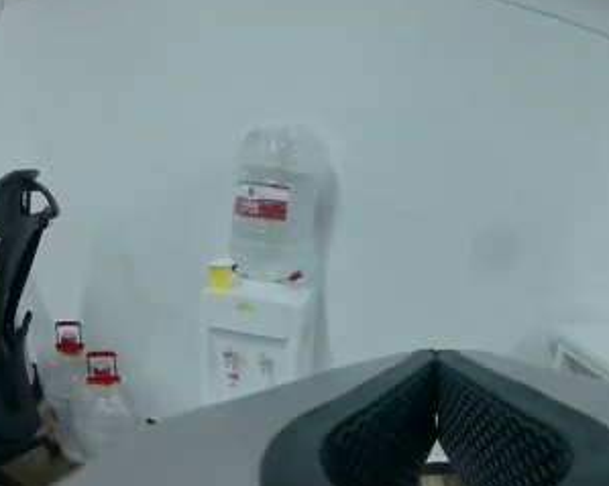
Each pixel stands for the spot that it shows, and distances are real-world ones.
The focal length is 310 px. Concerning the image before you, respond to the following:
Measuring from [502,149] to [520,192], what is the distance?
187 mm

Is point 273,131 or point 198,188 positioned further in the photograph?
point 198,188

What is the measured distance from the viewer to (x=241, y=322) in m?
0.918

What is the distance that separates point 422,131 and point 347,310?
0.727 metres

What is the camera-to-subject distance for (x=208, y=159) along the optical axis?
122.8cm

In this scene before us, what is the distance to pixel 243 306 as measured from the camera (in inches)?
35.86

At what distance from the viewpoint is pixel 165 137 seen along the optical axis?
4.166ft

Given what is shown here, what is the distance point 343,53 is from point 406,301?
99.0 cm

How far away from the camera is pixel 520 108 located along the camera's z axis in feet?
3.023

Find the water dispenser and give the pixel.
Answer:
(261,338)

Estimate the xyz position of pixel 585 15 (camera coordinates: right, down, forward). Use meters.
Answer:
(1.220, -1.097, 0.783)

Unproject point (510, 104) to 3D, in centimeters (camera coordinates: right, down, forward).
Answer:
(76.8, -54.8, 93.0)

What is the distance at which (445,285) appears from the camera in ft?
3.453

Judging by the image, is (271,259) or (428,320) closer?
(271,259)

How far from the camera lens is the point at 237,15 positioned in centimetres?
116.9

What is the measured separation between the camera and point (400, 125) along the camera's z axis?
1.045 m

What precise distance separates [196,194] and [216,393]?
70.9 centimetres

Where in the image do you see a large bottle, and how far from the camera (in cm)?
[269, 208], 91.7 cm

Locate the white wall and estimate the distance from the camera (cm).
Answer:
(571, 135), 87.3 cm
